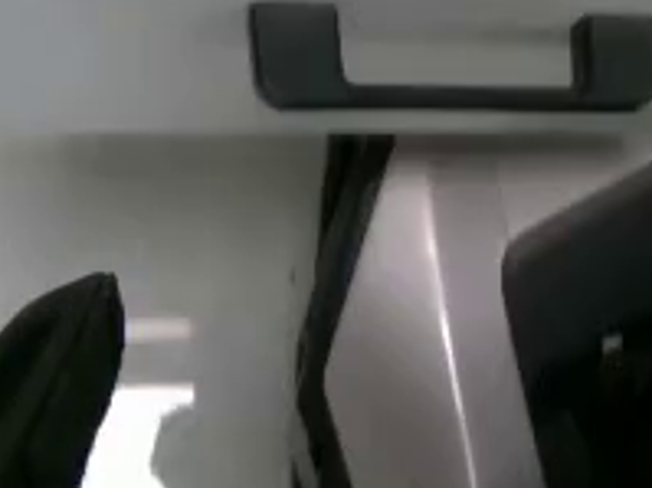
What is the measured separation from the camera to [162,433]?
2.171 ft

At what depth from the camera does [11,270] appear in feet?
2.134

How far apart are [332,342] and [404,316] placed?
0.039 meters

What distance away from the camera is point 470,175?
0.462 m

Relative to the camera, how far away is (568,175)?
468 mm

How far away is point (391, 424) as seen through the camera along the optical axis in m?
0.465

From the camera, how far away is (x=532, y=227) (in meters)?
0.472

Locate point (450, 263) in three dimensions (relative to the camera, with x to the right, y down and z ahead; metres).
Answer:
(0.053, 0.009, 0.455)

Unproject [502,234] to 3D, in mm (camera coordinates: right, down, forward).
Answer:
(78, -4, 467)

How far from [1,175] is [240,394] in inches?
7.44

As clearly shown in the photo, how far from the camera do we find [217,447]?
0.667 metres

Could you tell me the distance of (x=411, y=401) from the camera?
461mm

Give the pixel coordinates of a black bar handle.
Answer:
(450,96)
